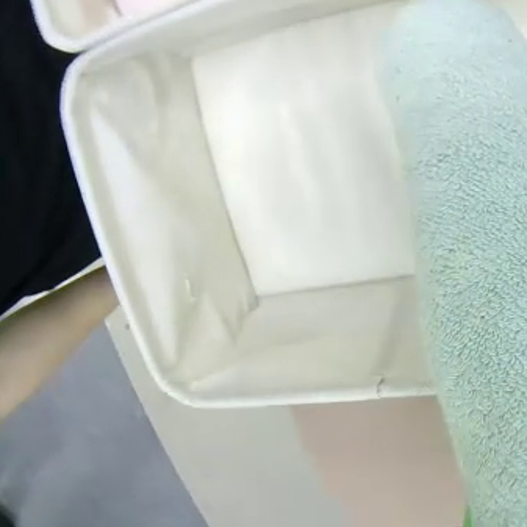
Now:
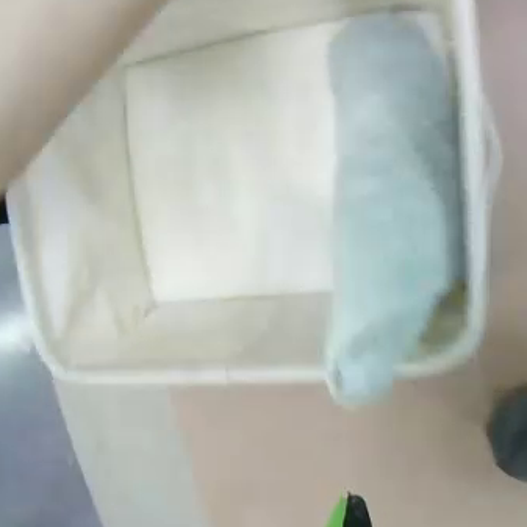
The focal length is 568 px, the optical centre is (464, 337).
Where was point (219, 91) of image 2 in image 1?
[303, 72]
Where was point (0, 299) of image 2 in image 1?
hidden
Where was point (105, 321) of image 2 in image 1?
[214, 329]
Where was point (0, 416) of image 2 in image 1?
[61, 382]
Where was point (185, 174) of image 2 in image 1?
[275, 162]
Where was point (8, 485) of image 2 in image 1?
[76, 447]
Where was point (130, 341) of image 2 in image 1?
[247, 348]
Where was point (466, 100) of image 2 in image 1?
out of view
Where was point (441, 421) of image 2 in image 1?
out of view
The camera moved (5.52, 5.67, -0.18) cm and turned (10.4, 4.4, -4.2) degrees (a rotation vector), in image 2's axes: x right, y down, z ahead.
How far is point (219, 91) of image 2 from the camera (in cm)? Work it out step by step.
Same point in image 1: (303, 72)
Lens distortion: too large to triangulate
Estimated depth ≈ 35.9 cm
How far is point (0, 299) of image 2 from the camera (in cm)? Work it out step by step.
Same point in image 1: hidden, so can't triangulate
Estimated depth ≈ 135.5 cm
